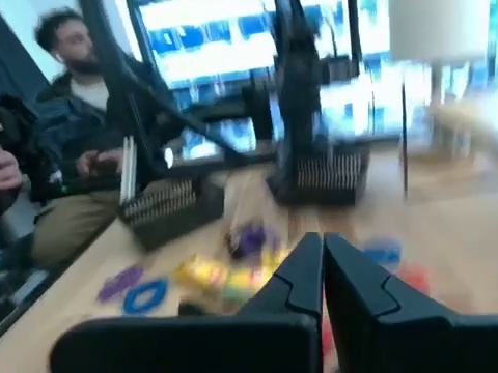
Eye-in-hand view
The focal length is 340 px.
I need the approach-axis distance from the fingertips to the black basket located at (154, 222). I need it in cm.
32.2 centimeters.
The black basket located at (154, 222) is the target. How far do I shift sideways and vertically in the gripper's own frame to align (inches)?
Left 8.2 inches; down 6.1 inches.
